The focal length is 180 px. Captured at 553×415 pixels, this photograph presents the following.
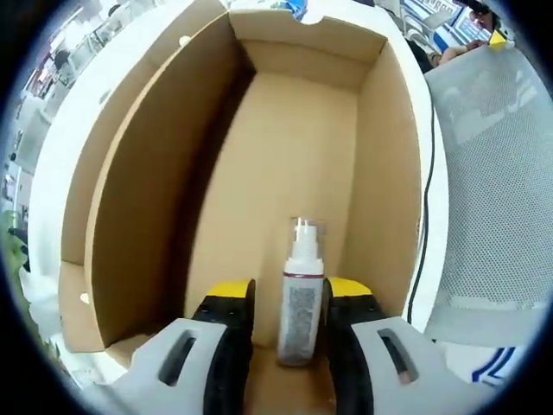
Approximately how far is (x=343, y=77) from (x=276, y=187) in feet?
0.465

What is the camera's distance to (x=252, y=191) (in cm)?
15.2

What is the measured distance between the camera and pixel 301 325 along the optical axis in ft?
0.286

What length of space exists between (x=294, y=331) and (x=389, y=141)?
0.130m

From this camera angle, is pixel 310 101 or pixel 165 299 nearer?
pixel 165 299

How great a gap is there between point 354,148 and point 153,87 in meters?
0.176

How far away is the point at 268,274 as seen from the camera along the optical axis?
140 mm

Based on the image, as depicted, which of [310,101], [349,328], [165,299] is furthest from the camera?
[310,101]

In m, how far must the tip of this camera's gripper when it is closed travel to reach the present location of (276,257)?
0.020

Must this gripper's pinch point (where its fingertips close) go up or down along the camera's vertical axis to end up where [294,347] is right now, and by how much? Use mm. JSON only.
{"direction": "down", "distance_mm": 40}

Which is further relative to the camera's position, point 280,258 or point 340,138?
point 340,138

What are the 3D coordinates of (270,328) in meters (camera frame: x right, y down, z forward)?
(-0.012, 0.110, 0.130)

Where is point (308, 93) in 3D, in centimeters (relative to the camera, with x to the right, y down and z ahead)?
(2.7, -11.8, 17.7)

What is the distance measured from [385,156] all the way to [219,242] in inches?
5.52

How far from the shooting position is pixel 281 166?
0.518ft

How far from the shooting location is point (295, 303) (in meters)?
0.091

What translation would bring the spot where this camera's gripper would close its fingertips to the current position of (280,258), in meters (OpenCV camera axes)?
(-0.001, -0.003, 0.019)

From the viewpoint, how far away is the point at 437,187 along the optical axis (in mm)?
165

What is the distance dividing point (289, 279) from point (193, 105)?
14.7cm

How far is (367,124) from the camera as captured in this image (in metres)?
0.142

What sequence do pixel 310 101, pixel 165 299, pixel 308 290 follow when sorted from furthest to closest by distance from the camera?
pixel 310 101, pixel 165 299, pixel 308 290

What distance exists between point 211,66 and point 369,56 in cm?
14.7

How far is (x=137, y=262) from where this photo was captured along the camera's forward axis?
3.59 inches

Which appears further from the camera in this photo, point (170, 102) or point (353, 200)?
point (353, 200)

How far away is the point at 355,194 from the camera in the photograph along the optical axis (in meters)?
0.147

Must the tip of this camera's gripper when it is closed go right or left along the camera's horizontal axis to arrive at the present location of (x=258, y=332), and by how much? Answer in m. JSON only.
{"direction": "left", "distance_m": 0.020}

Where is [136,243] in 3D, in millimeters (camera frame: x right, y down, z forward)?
(-99, 28, 91)
